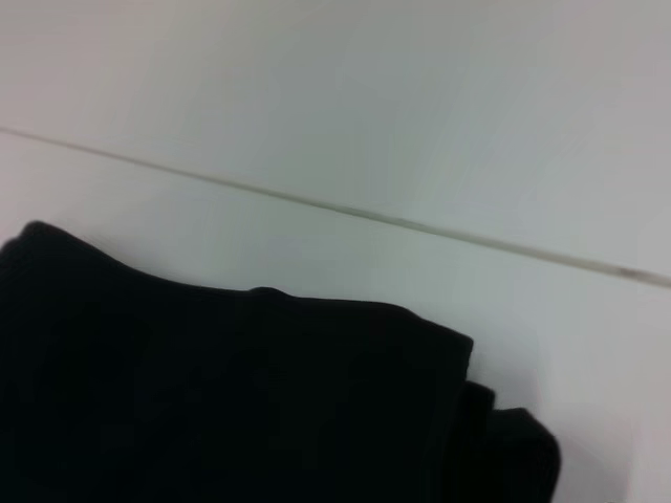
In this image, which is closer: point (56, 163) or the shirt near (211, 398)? Weighing point (56, 163) against the shirt near (211, 398) for camera distance, the nearer is the shirt near (211, 398).
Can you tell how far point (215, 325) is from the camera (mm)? Point (215, 325) is at a depth of 311mm.
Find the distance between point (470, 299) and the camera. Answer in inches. Point (470, 299) appears at a camera distance of 11.9in.
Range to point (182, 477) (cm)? From where the picture was taken, point (182, 477) is about 26.8cm away.
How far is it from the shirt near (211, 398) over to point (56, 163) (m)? The segment joining the shirt near (211, 398) and point (56, 163) has a length of 0.218m.
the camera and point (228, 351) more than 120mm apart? Yes.
